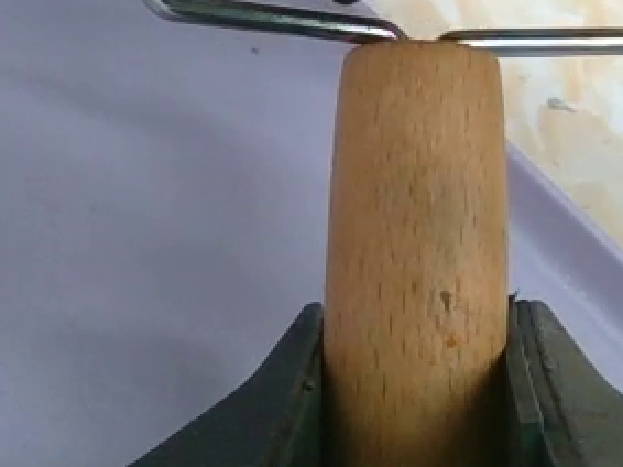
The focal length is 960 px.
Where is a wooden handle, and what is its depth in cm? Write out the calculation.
Position in the image: (417, 300)
Endpoints: (327, 383), (496, 389)
Span in the image = sqrt((496 - 327)^2 + (389 - 383)^2) = 169 px
Real span ≈ 2.1 cm
Distance from the camera = focal length * real span / span in the image = 960 * 2.1 / 169 = 11.9 cm
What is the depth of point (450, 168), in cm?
11.6
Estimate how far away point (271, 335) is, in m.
0.17
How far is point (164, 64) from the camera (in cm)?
18.5
